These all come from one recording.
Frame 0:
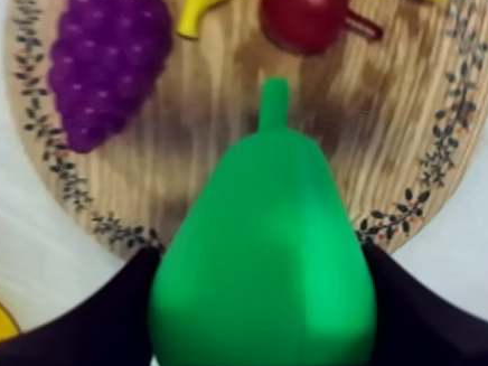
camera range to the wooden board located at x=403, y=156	26.5 centimeters
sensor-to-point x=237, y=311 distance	9.6 centimeters
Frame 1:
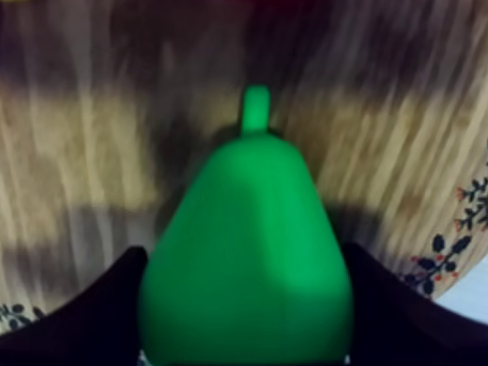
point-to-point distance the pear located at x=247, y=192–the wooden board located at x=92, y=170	6.7 centimeters
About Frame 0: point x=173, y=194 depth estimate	29.7 centimeters
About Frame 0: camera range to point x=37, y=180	31.2 centimeters
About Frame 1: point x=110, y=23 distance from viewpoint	11.8 centimeters
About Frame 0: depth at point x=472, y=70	23.9 centimeters
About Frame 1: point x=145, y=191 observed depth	14.7 centimeters
